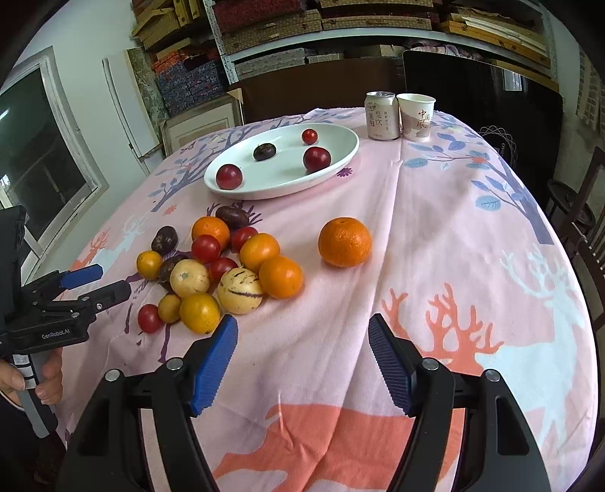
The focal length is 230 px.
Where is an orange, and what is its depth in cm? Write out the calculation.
Position in the image: (345, 241)
Edge pixels: (318, 242), (371, 242)
Apparent size = 371 - 318 = 53 px
Physical size ≈ 4.6 cm
Depth = focal length · physical size / apparent size = 230 · 4.6 / 53 = 20.0 cm
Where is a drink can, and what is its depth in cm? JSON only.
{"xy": [381, 106], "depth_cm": 32.5}
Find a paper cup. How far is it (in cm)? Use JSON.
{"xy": [416, 108], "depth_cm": 29.8}
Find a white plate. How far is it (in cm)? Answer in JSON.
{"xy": [282, 175], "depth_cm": 33.5}
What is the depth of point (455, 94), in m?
0.679
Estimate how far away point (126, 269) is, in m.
0.285
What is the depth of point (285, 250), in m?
0.238
